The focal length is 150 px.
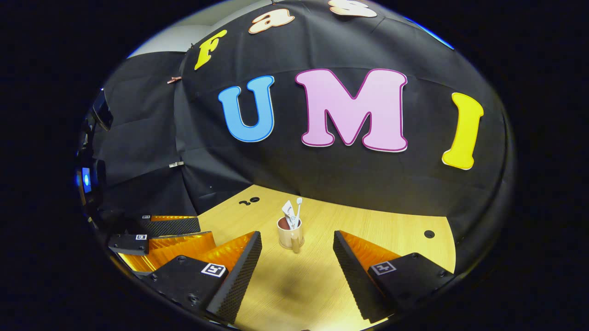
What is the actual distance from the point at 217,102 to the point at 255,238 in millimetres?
708

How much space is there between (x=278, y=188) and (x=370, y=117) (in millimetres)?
593

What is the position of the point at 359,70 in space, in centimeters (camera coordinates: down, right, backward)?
(-34.6, 19.7, -32.2)

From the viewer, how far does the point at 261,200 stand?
75.2cm

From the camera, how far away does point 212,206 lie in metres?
0.94

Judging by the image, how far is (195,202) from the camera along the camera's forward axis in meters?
0.89

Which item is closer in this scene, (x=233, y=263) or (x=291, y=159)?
(x=233, y=263)

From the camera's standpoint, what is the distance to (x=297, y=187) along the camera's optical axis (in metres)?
0.71

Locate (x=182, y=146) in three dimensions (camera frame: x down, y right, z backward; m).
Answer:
(-0.165, -0.723, -0.741)

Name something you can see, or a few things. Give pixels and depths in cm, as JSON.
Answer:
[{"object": "cup", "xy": [289, 235], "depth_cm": 39.6}, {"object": "toothpaste", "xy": [288, 211], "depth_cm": 39.8}, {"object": "wooden desktop", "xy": [377, 227], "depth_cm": 46.1}]

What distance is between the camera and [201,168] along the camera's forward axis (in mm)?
821

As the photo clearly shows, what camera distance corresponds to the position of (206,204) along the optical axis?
921 millimetres

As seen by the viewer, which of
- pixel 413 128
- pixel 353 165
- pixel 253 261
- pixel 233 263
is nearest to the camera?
pixel 233 263

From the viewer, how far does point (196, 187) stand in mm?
859

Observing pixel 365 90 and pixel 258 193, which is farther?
pixel 258 193

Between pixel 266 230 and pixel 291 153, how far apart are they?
1.188 feet

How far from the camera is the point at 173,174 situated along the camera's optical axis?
2.320 ft

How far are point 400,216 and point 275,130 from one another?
0.66m
